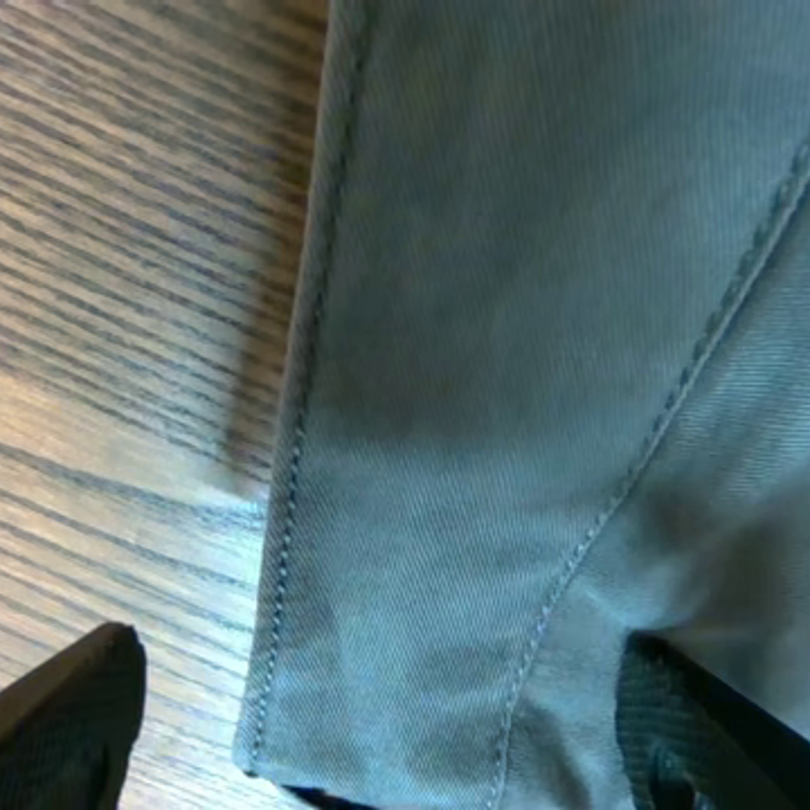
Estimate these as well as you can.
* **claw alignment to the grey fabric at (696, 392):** 3.7 centimeters to the right / 3.6 centimeters up
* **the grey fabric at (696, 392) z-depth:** 8.5 centimeters
